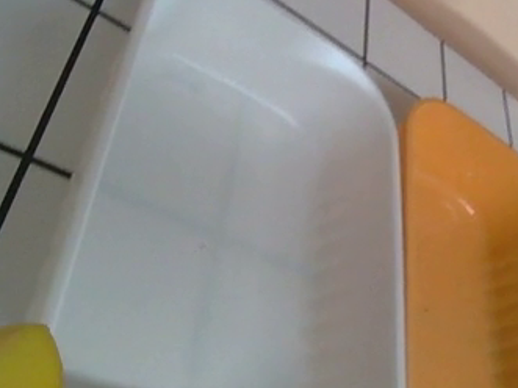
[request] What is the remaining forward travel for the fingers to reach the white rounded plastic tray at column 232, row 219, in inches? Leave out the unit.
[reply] 8.3
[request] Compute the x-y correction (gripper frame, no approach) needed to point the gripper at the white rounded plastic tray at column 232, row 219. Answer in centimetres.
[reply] 6.9 to the left, then 12.1 down
